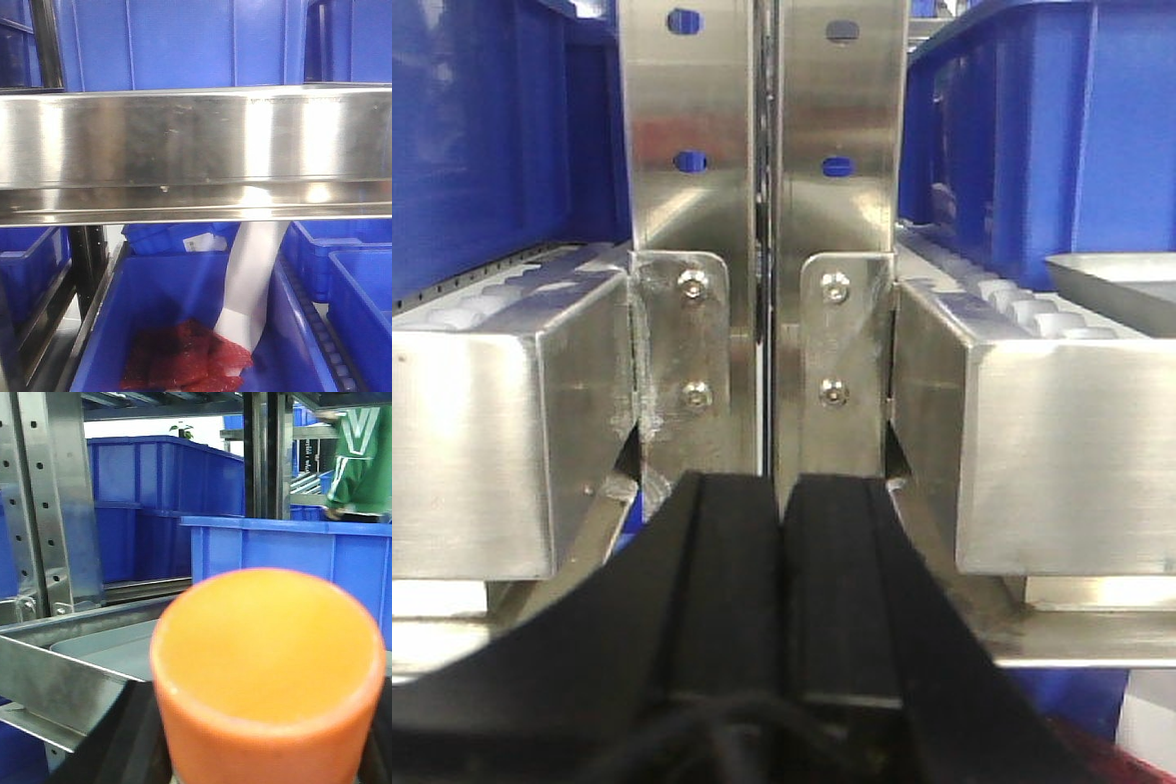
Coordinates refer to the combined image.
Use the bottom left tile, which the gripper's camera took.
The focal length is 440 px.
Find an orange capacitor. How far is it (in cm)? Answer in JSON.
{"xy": [268, 655], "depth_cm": 8.2}
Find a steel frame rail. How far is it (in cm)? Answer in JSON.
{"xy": [54, 673], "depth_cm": 46.5}
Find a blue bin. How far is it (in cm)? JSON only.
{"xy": [322, 566], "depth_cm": 56.9}
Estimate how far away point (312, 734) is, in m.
0.07
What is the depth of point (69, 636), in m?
0.58
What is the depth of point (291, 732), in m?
0.07
